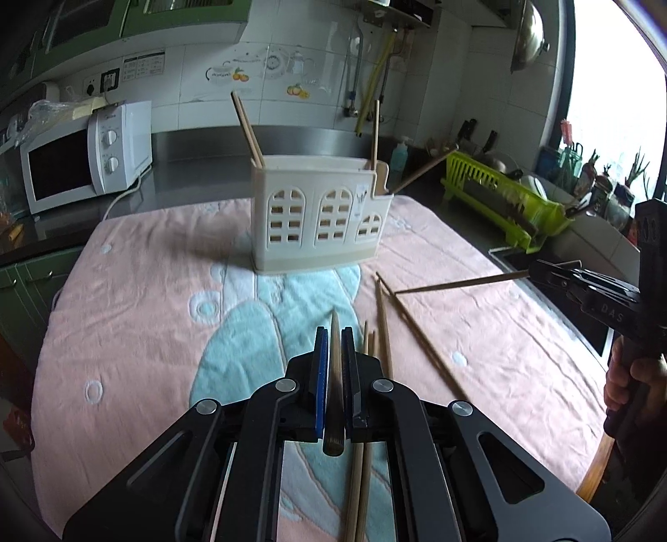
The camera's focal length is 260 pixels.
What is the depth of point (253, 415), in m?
0.061
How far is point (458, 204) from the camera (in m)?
0.817
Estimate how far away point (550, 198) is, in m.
0.706
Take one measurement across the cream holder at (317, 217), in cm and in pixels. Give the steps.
Physical size ≈ 15.5 cm
Opposite edges: (322, 156), (322, 267)
Size in the image = 267 - 156 = 111 px
